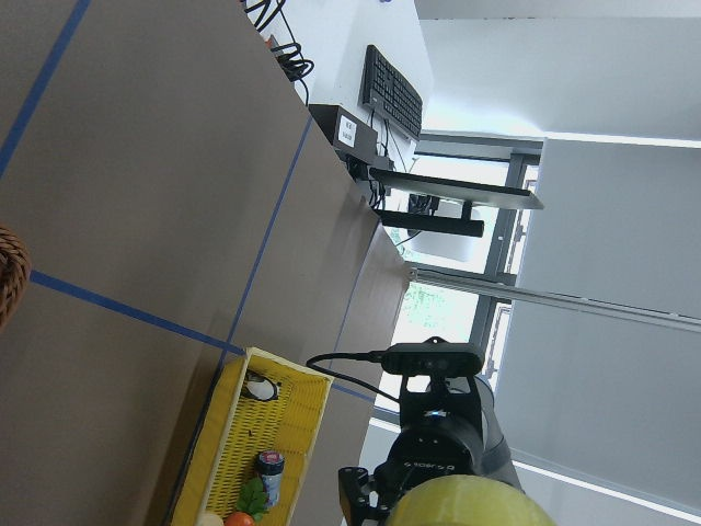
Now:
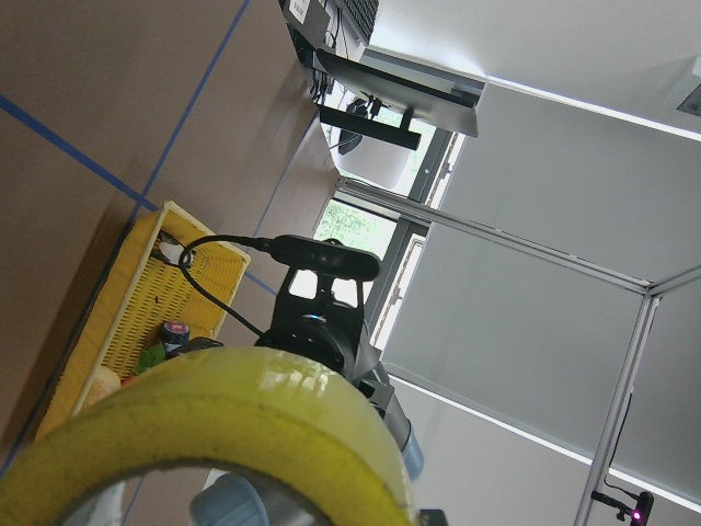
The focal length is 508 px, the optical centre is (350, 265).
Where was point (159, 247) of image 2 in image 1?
[246, 386]
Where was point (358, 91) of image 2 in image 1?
[415, 193]
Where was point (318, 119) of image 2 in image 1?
[381, 225]
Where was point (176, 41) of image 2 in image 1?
[241, 202]
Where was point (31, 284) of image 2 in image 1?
[137, 448]
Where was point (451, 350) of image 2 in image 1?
[561, 422]
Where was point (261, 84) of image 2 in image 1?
[322, 213]
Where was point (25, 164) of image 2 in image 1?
[124, 346]
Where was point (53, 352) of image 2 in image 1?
[161, 505]
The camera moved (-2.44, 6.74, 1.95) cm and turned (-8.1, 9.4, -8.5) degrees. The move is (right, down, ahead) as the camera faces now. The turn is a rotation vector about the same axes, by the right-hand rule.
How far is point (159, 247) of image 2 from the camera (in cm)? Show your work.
Same point in image 1: (246, 386)
Lens distortion: small
With the camera's turn undone = (246, 386) rotated by (8.1, -9.4, 8.5) degrees = (147, 293)
Disparity in y = 293 - 247 = 46 px
Pixels from centre = 293 - 265 = 28 px
Depth = (focal length * move down - pixels from centre * move ahead) / disparity = (508 * 6.74 - 28 * 1.95) / 46 = (3423.92 - 54.6) / 46 = 3369.32 / 46 = 73.2 cm
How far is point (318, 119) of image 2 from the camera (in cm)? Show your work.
Same point in image 1: (381, 225)
Lens distortion: small
With the camera's turn undone = (381, 225) rotated by (8.1, -9.4, 8.5) degrees = (309, 150)
Disparity in y = 150 - 119 = 31 px
Pixels from centre = 150 - 265 = -115 px
Depth = (focal length * move down - pixels from centre * move ahead) / disparity = (508 * 6.74 - (-115) * 1.95) / 31 = (3423.92 - (-224.25)) / 31 = 3648.17 / 31 = 117.7 cm
